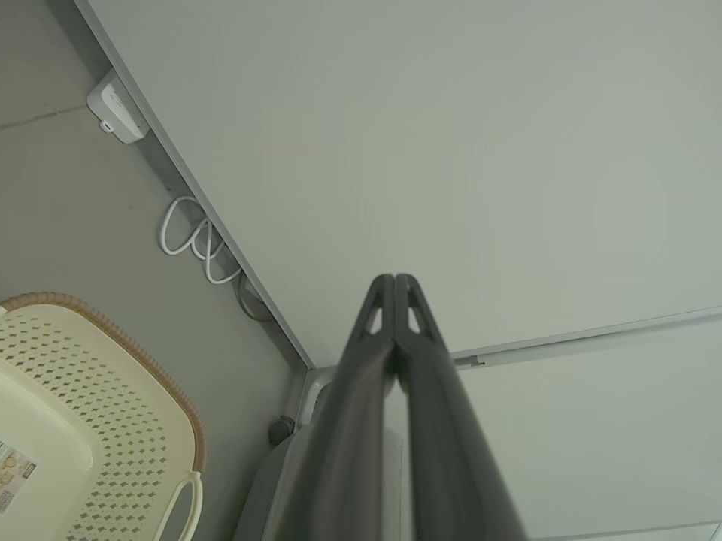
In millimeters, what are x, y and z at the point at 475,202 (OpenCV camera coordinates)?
(209, -125, 652)

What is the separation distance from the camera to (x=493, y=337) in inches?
33.47

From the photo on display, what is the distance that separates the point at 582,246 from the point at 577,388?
451mm

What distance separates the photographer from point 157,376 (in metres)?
0.452

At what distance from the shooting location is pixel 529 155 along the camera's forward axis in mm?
589

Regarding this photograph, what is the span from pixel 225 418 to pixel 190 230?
383 mm

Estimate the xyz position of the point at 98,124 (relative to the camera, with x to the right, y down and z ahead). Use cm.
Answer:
(-42.6, -23.8, 62.3)

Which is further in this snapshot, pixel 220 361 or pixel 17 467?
pixel 220 361

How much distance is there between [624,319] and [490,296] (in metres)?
0.321

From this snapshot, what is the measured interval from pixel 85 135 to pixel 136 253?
197mm

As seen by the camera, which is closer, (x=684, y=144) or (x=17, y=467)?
(x=17, y=467)

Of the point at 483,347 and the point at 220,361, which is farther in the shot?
the point at 483,347

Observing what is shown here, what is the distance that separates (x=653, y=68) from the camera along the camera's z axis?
0.483 metres

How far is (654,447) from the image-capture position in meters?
1.018

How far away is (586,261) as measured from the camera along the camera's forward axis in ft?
2.279

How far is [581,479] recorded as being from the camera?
1.171 metres

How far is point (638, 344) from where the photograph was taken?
0.793 m

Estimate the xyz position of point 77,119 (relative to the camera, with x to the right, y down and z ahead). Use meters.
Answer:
(-0.435, -0.233, 0.589)

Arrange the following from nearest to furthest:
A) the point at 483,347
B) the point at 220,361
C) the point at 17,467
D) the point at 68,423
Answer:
the point at 17,467
the point at 68,423
the point at 220,361
the point at 483,347

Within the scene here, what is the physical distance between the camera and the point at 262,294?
2.779ft

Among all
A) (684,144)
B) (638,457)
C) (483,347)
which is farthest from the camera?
(638,457)

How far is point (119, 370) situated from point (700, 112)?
0.891 m

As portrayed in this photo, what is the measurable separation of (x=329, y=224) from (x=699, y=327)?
0.852m
